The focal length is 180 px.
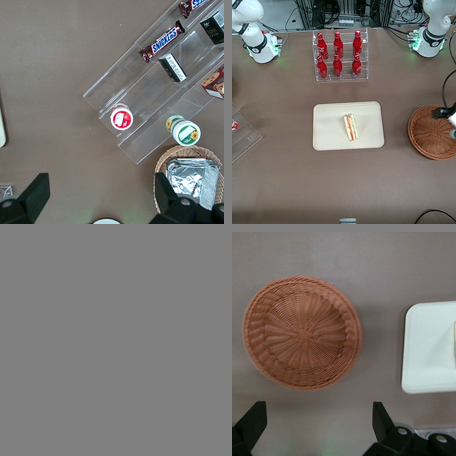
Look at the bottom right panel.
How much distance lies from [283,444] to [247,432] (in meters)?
0.609

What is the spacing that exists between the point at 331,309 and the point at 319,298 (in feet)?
0.134

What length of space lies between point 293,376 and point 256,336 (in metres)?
0.146

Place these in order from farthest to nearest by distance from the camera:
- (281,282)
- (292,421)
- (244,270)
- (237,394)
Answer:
(292,421)
(237,394)
(244,270)
(281,282)

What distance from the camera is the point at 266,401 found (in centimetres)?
56.1

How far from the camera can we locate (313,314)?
0.466 meters

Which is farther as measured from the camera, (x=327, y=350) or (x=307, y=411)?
(x=307, y=411)

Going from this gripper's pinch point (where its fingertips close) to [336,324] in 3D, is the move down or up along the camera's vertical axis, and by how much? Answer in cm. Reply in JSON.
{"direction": "up", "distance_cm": 10.6}

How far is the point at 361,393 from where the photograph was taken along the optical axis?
56.3cm

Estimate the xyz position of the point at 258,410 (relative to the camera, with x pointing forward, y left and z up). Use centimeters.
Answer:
(12.9, 6.3, -4.9)

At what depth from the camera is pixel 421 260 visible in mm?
447

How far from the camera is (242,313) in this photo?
0.470 meters

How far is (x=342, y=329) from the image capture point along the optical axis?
477 millimetres

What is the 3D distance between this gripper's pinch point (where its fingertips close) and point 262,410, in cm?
5.0

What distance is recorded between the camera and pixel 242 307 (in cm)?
46.4

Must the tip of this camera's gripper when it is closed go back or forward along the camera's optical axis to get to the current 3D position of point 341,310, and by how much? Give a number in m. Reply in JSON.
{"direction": "forward", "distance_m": 0.278}

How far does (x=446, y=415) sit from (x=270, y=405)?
0.571 metres

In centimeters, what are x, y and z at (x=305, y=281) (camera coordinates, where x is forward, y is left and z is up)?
(39.5, 8.6, 13.7)

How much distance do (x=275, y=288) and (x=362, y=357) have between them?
291 millimetres

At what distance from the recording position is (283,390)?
1.806ft

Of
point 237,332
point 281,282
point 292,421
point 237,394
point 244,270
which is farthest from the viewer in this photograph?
point 292,421

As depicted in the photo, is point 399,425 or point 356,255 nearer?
point 356,255

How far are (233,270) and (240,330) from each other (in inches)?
6.07

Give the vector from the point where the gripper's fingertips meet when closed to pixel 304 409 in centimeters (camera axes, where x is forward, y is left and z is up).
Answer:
(41.4, 10.9, -15.9)

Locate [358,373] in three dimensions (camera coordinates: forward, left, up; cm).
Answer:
(53.9, -4.2, -8.8)

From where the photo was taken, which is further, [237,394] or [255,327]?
[237,394]

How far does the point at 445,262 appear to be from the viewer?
1.478 ft
